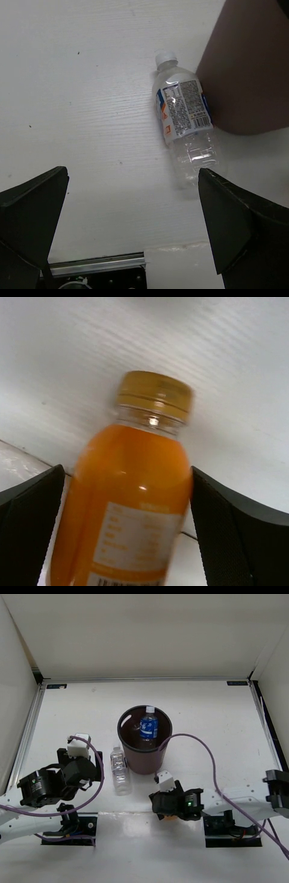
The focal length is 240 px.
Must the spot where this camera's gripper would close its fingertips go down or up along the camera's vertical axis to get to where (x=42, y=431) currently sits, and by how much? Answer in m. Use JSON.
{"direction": "up", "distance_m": 0.025}

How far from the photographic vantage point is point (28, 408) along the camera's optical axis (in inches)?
5.71

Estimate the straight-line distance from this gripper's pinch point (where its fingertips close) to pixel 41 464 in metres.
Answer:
0.06

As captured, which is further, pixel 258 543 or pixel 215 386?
pixel 215 386

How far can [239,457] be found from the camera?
0.519ft

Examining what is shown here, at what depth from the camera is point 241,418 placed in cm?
15.2

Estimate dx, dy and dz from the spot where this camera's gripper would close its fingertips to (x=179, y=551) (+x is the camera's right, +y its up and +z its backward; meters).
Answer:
(0.038, -0.062, -0.024)

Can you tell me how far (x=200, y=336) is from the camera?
139mm

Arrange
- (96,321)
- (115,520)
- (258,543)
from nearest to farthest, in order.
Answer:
(258,543)
(115,520)
(96,321)

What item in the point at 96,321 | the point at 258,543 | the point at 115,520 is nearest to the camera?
the point at 258,543

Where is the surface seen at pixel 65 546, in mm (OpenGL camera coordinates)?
(-37, -49, -107)

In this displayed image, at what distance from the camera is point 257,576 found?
0.07 m

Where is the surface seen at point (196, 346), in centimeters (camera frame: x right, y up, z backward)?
(3.1, 5.6, -14.0)

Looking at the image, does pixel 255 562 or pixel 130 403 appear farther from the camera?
pixel 130 403

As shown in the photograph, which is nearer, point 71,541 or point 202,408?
point 71,541

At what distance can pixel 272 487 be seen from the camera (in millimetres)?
165

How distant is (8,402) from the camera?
0.471 feet

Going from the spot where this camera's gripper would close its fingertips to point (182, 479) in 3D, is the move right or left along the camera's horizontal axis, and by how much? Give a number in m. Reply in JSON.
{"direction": "right", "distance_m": 0.030}

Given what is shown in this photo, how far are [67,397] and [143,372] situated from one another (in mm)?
50

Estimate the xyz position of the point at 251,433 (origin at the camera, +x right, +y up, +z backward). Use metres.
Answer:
(0.069, 0.005, -0.155)

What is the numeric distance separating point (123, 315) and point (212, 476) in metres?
0.12

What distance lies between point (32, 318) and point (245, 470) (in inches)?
6.38

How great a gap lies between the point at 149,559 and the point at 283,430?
0.386 ft

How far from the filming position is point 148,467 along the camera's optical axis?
0.343 ft

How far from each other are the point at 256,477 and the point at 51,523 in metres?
0.13

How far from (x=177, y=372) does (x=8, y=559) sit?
12.5 centimetres

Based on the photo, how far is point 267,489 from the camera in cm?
16.5
